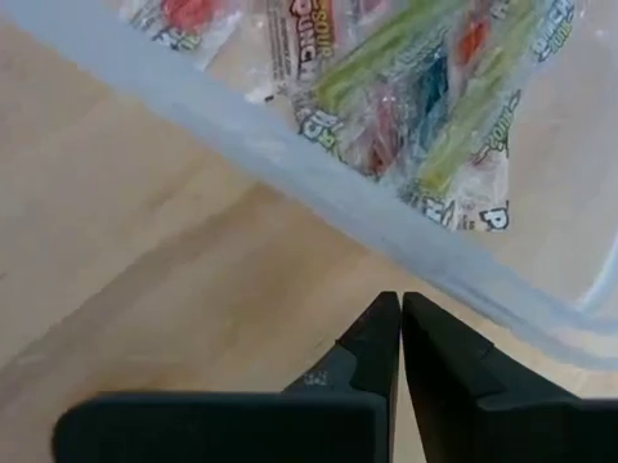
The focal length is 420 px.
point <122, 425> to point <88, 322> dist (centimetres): 9.5
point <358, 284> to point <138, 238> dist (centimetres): 6.9
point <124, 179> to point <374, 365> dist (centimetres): 10.0
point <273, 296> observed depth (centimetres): 13.1
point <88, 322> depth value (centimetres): 12.2
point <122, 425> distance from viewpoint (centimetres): 3.9
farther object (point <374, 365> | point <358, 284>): point <358, 284>
